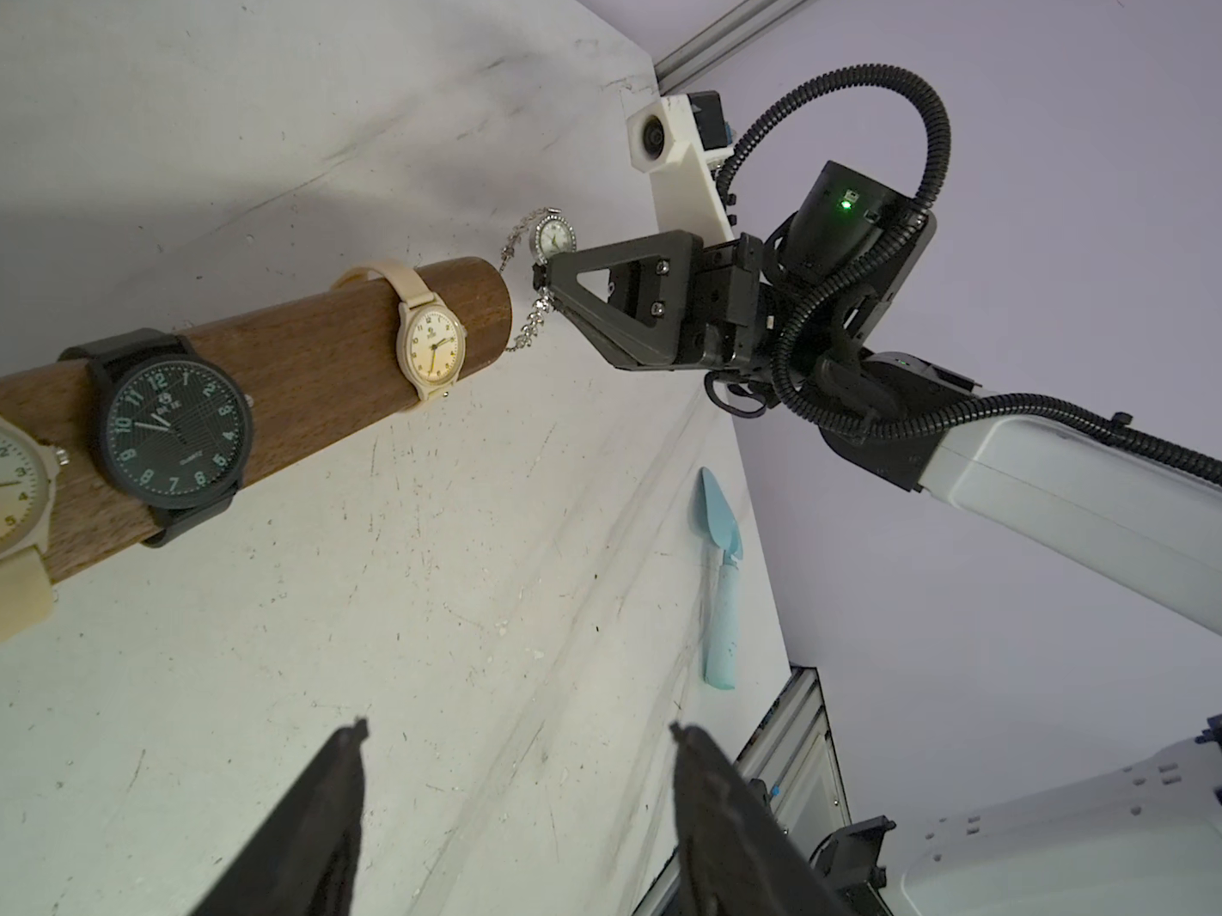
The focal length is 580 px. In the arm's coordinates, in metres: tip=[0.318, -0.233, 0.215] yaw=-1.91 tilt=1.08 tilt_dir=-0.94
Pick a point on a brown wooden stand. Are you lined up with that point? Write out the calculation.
Brown wooden stand: pixel (320, 393)
Spot straight below the gripper: (156, 703)
Error right in the image ≈ 0.009 m
Error up in the image ≈ 0.097 m
Image right, in the arm's axes = (cos(yaw), sin(yaw)) = (cos(-1.91), sin(-1.91)) = (-0.333, -0.943)
Image up, in the arm's axes = (-sin(yaw), cos(yaw)) = (0.943, -0.333)
Move = error right × image right + error up × image up = 0.009 × (-0.333, -0.943) + 0.097 × (0.943, -0.333) = (0.088, -0.041) m
New position = tip + move = (0.318, -0.233) + (0.088, -0.041) = (0.406, -0.274) m
Length of the move = √(0.088² + (-0.041)²) = 0.097 m
Lined up (within 0.02 m)? 0.097 ≥ 0.02, so no
